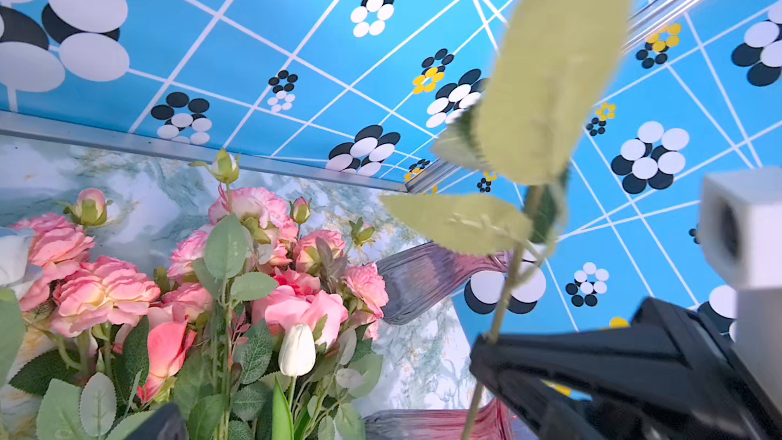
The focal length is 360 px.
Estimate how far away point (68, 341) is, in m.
0.290
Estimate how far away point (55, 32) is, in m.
0.332
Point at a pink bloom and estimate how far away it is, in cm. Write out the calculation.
Position in the image: (107, 292)
Endpoints: (96, 260), (107, 321)
Apparent size = sqrt((107 - 96)^2 + (321 - 260)^2) = 62 px
Real size: about 4.8 cm
Distance from the camera = focal length * real size / apparent size = 360 * 4.8 / 62 = 27.9 cm
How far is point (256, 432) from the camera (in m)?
0.337
